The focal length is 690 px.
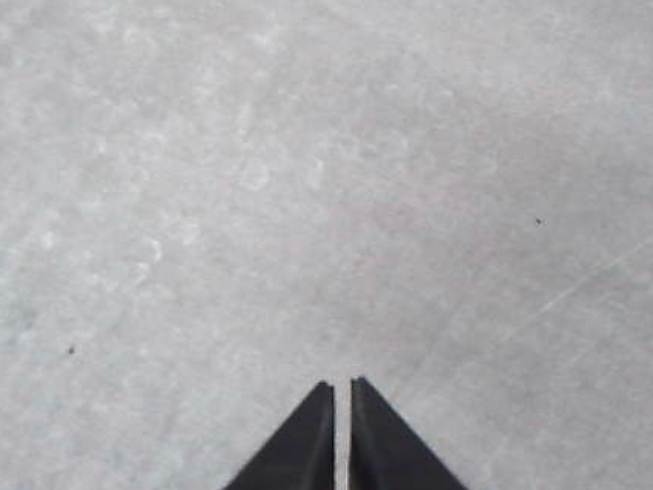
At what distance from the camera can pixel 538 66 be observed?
0.356 meters

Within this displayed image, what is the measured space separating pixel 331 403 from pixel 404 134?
247 mm

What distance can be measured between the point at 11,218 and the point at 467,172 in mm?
223

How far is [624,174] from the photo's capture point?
336 mm

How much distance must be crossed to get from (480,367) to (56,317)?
19.6 cm

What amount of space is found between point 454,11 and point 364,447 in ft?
1.038

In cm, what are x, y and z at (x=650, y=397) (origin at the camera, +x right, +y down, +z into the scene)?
(14.2, 6.7, 30.4)

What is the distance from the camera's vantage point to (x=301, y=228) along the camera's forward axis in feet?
1.097

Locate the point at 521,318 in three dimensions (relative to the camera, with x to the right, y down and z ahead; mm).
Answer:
(89, 34, 317)

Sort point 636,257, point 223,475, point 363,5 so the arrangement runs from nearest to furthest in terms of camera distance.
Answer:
point 223,475 → point 636,257 → point 363,5

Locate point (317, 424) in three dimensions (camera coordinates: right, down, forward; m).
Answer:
(-0.001, 0.027, 0.106)

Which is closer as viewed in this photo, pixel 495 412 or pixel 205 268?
pixel 495 412

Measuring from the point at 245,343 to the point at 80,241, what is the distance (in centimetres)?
9.5

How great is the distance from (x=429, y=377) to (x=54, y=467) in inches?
6.61

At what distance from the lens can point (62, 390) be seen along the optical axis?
0.315 metres

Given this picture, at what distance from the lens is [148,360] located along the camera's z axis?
318 mm

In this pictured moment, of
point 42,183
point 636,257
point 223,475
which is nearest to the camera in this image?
point 223,475

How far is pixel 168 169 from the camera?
13.63 inches

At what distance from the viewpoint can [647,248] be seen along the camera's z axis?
32.5 cm

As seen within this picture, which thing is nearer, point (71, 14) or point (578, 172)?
point (578, 172)

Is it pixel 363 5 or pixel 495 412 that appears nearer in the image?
pixel 495 412

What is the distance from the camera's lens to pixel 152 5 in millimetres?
377

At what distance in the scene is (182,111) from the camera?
356mm
